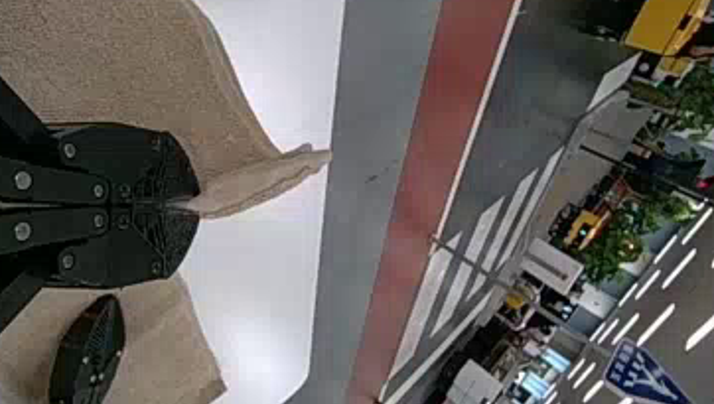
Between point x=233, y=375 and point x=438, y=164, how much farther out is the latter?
243 cm
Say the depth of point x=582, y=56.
442 cm
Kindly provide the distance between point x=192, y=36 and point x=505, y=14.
279 cm
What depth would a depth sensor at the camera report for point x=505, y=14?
268 cm
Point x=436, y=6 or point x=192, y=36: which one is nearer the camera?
point x=192, y=36
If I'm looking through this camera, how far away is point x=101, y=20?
27 cm
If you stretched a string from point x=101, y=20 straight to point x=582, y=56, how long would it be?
501 cm
